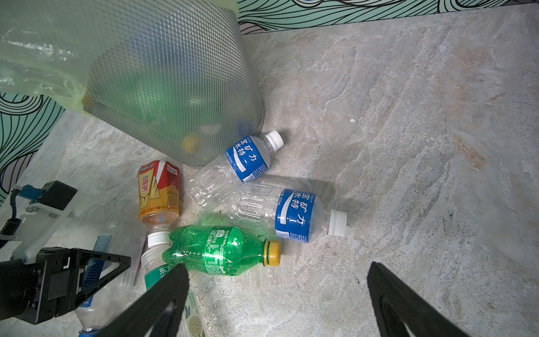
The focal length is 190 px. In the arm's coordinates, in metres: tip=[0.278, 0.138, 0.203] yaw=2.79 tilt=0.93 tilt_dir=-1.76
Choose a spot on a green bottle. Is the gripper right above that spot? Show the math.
Green bottle: at (214, 249)
Where the gripper would land: (304, 266)
Offset right in the picture: about -0.110 m
Offset up in the picture: about 0.018 m
Picture right, in the arm's axes = (cos(yaw), sin(yaw)) = (cos(2.79), sin(2.79)) = (-0.939, 0.344)
Picture up, in the arm's axes = (-sin(yaw), cos(yaw)) = (-0.344, -0.939)
Move = offset right * picture right + offset up * picture up = -0.110 * (-0.939, 0.344) + 0.018 * (-0.344, -0.939) = (0.097, -0.055) m
New position = tip + move = (0.278, 0.138) + (0.097, -0.055) = (0.375, 0.083) m
Length of the move = sqrt(0.097^2 + (-0.055)^2) = 0.112 m
Lined up (within 0.02 m)? 0.112 >= 0.02, so no
